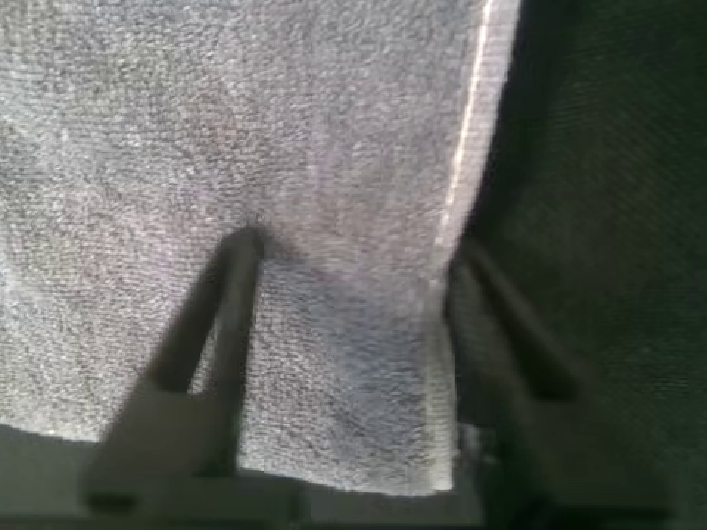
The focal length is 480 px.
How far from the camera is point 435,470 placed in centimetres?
13.6

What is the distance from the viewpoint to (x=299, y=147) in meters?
0.116

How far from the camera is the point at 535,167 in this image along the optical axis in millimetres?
120

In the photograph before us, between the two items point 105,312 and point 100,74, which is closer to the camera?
point 100,74

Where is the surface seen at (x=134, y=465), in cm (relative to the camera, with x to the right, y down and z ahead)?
(-3.2, 2.9, 6.6)

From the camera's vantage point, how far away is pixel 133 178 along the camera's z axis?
0.123 meters

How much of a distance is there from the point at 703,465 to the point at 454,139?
4.55 inches

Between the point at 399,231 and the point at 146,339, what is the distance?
8.1 centimetres

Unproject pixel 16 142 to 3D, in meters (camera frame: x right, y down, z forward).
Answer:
(-0.093, -0.034, 0.123)

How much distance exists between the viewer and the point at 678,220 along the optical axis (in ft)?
0.394

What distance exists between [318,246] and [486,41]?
0.060m

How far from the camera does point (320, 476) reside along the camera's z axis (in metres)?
0.144

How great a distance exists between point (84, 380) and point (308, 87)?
0.373 ft

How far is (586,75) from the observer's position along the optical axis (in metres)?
0.113

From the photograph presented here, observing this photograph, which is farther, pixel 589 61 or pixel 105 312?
pixel 105 312

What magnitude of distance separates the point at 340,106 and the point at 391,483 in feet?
0.344

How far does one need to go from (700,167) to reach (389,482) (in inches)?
4.39

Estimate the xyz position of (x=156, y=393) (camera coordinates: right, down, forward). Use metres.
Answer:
(-0.033, 0.022, 0.077)

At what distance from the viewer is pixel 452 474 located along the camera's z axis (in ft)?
0.457

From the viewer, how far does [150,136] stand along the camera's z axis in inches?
4.69
